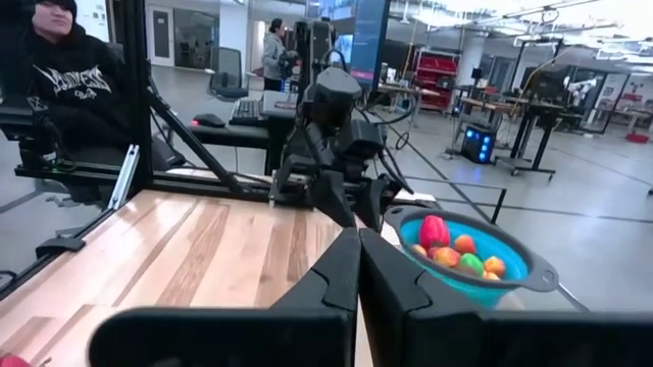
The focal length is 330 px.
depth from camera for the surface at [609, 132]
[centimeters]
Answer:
Close to 528.2 cm.
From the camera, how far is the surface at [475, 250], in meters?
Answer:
Close to 0.542 m.
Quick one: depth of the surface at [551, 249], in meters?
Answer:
The surface at [551, 249] sits about 2.646 m away.
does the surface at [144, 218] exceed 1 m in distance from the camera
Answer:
No
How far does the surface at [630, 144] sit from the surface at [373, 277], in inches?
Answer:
Around 282.5 in, point to point.
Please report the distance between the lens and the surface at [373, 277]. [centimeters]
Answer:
Depth: 8.1 cm.
